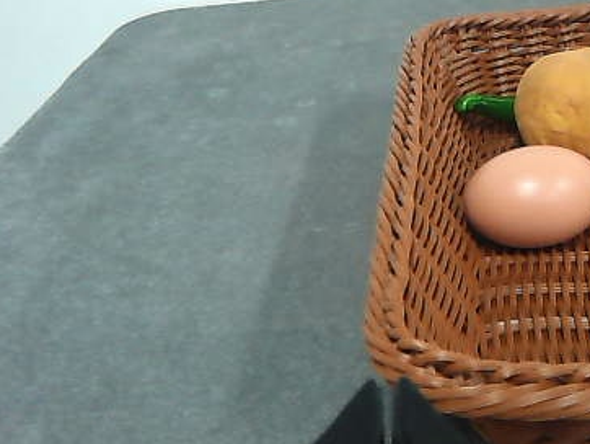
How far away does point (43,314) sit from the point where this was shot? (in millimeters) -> About 358 millimeters.
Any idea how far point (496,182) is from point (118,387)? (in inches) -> About 6.8 inches.
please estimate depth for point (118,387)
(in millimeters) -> About 307 millimeters.
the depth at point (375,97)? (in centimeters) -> About 49.9 centimeters.
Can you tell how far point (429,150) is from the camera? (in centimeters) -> About 31.7 centimeters.
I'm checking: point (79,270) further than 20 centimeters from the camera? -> Yep.
